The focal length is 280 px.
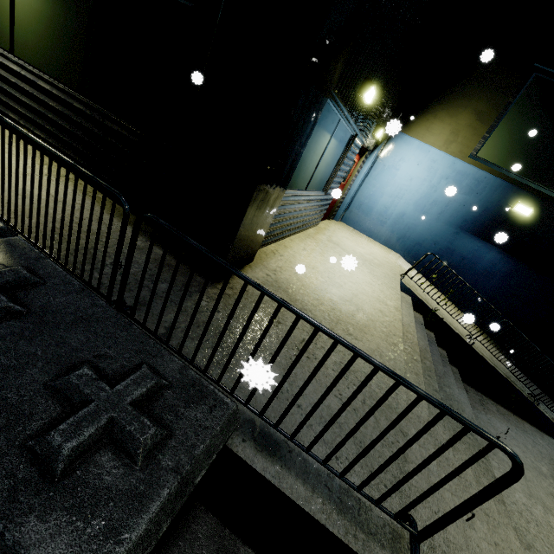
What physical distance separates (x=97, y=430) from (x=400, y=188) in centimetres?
1073

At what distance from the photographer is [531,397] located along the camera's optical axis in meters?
7.22

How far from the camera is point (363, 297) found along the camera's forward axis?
5.02 metres

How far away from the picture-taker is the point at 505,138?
848cm

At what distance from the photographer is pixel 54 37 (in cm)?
370

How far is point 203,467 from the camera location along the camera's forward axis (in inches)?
49.6

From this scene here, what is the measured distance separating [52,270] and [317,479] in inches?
86.6

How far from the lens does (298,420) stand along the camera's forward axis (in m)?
2.17

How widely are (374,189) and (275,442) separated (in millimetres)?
9938

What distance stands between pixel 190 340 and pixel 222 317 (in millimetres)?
504

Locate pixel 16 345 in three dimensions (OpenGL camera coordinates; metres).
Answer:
(-1.22, -0.32, -1.29)

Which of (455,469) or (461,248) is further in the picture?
(461,248)

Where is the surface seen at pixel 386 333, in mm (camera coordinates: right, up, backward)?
(1649, -854, -4172)

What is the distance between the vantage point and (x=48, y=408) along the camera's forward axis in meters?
1.14

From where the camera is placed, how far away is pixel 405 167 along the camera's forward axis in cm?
957

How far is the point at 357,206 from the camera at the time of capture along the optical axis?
10492 mm

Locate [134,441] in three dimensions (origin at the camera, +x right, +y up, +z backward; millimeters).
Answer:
(-587, -677, -1143)

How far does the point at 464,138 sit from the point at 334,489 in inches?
417

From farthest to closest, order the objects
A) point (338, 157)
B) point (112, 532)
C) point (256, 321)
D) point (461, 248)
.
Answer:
point (461, 248), point (338, 157), point (256, 321), point (112, 532)

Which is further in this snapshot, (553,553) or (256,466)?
(553,553)

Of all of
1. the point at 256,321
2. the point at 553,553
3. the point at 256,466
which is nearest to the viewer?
the point at 256,466

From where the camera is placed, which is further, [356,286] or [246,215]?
[356,286]

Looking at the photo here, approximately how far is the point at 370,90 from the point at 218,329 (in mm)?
4659
